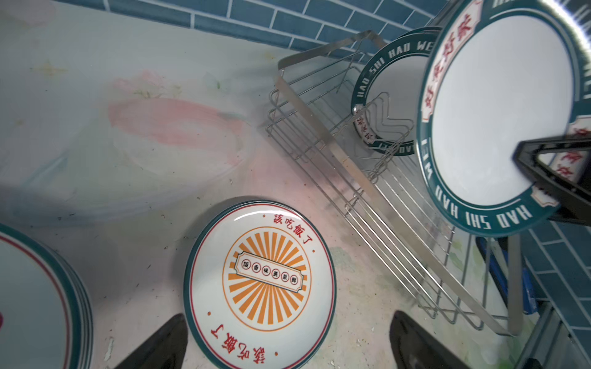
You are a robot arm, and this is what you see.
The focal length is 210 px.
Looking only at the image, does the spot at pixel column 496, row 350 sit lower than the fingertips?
Yes

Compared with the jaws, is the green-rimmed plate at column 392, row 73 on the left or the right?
Right

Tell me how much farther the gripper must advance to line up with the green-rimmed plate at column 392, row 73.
336 millimetres

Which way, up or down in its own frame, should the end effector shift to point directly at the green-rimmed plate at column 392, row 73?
Up

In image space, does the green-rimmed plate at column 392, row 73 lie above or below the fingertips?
Above

